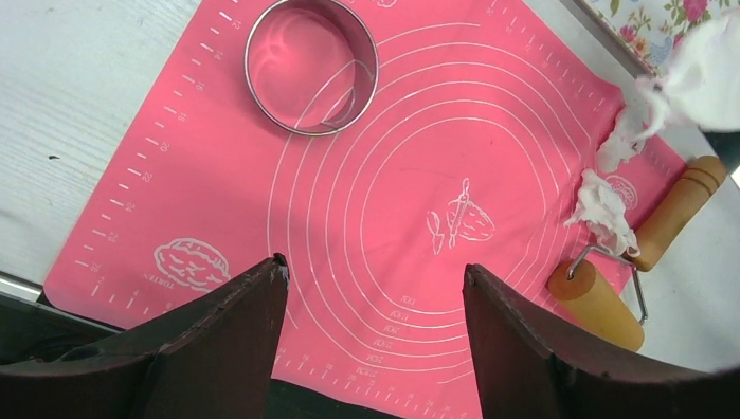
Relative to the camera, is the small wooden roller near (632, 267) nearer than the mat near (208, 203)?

no

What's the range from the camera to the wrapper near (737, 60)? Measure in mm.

215 millimetres

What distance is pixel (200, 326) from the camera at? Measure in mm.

91 millimetres

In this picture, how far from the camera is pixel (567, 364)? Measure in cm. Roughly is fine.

7 centimetres

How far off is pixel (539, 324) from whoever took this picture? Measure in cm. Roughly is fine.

9 centimetres

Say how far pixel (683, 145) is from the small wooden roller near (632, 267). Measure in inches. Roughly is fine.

5 inches

